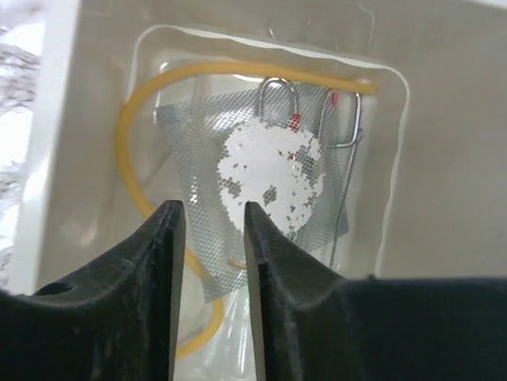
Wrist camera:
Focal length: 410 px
Would the tubing remain out ahead of the end effector after it moves 0.095 metres forward?
Answer:
yes
How much lateral travel brings the tool tip in line with the tubing?
Answer:
About 0.015 metres right, I think.
